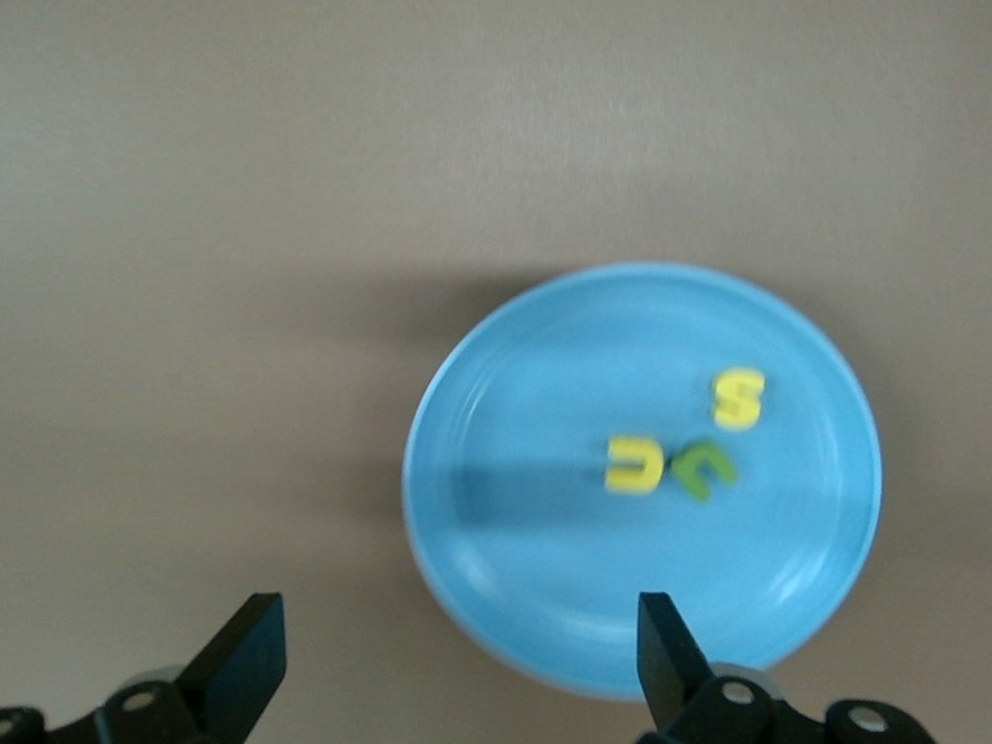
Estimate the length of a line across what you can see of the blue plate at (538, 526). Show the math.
Real span ≈ 19.5 cm
Opposite edges: (410, 531), (871, 421)
Apparent span = sqrt((871 - 410)^2 + (531 - 421)^2) = 474 px
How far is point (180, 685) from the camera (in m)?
0.112
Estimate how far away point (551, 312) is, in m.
0.246
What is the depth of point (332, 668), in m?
0.315
